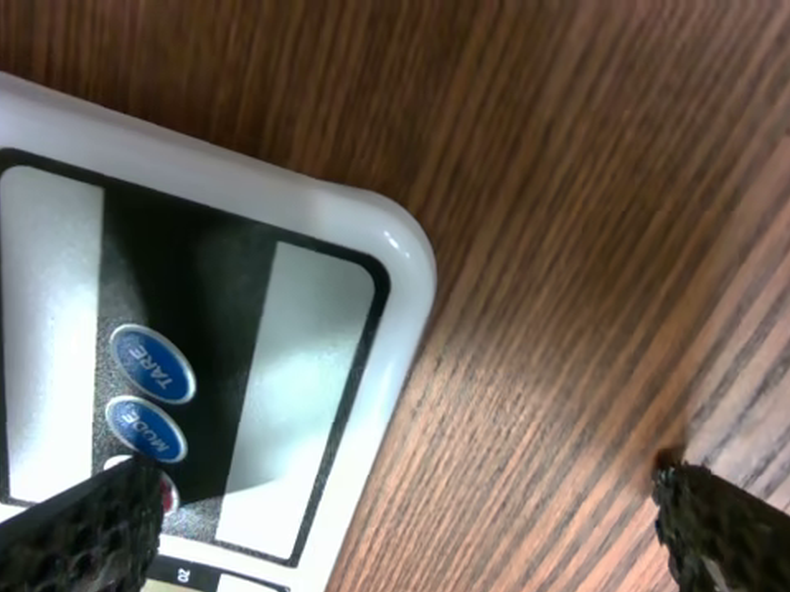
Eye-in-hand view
What three-part shift, in the hand's frame, reaches the scale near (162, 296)?
[1] left: 4 cm, down: 4 cm and back: 0 cm [2] left: 4 cm, up: 4 cm and back: 0 cm [3] right: 4 cm, up: 4 cm and back: 0 cm [4] right: 4 cm, down: 4 cm and back: 0 cm
2

